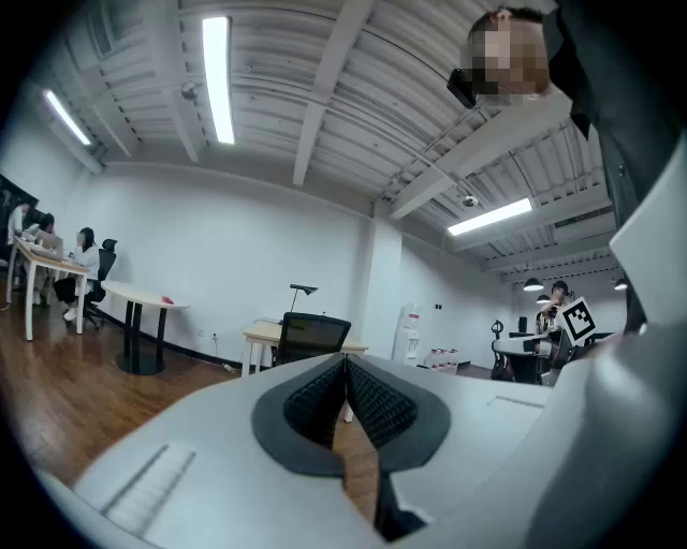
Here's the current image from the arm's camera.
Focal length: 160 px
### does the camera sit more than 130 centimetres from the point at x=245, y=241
Yep.

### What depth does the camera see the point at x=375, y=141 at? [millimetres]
I'd say 1686 millimetres.

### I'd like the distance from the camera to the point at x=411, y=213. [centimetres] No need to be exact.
Maybe 301 centimetres.

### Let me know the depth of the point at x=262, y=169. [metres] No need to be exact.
2.12 metres from the camera.

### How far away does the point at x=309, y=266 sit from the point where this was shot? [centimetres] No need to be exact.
The depth is 231 centimetres.

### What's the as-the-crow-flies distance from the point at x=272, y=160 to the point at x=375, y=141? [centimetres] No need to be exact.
About 162 centimetres, straight-line.

